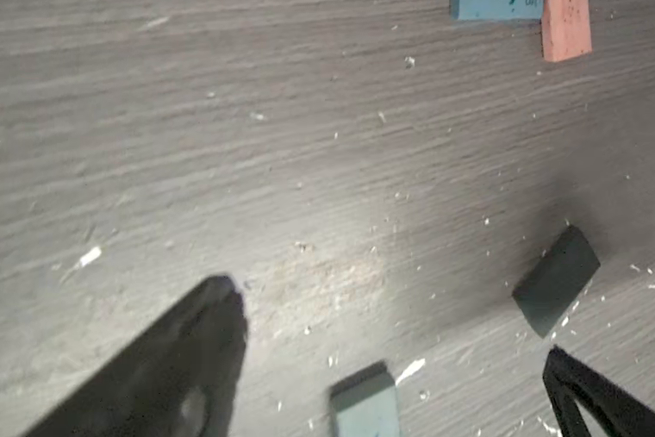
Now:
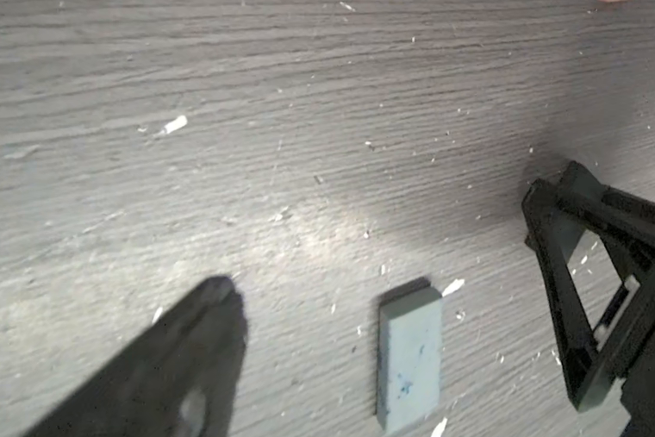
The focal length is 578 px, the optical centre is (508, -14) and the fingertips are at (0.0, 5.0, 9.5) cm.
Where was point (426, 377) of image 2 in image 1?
out of view
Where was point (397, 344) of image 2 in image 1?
[348, 436]
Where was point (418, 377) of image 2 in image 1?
out of view
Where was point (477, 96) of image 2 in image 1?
[416, 179]
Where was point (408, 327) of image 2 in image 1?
[358, 419]
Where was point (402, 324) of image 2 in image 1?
[351, 416]
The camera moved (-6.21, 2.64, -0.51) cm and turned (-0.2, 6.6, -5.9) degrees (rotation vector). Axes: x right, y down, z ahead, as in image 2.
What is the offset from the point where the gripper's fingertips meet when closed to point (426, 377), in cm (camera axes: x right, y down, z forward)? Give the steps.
Same point in image 1: out of view, so can't triangulate
Depth ≈ 23.3 cm
Right of the camera ≈ -3.3 cm
Down from the camera ≈ 14.8 cm
From the fingertips = (right, down, depth) − fingertips = (-3.3, 14.8, 23.3) − (0.0, 5.0, 9.5) = (-3.3, 9.8, 13.8) cm
Between the fingers? no
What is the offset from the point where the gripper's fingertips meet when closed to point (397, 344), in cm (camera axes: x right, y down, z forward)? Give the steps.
Same point in image 1: (348, 436)
Lens distortion: small
With the camera's turn undone = (348, 436) rotated by (0.2, -6.6, 5.9) degrees = (226, 430)
Parallax in x = 226 − 397 = -171 px
Pixels from centre = 226 − 508 = -282 px
Depth = (focal length × move right − pixels from centre × move ahead) / parallax = (578 × (-6.21) − (-282) × (-0.51)) / (-171) = (-3589.38 − 143.82) / (-171) = -3733.2 / (-171) = 21.8 cm
Right of the camera ≈ -4.2 cm
Down from the camera ≈ 12.7 cm
From the fingertips = (right, down, depth) − fingertips = (-4.2, 12.7, 21.8) − (0.0, 5.0, 9.5) = (-4.2, 7.7, 12.3) cm
Between the fingers? no
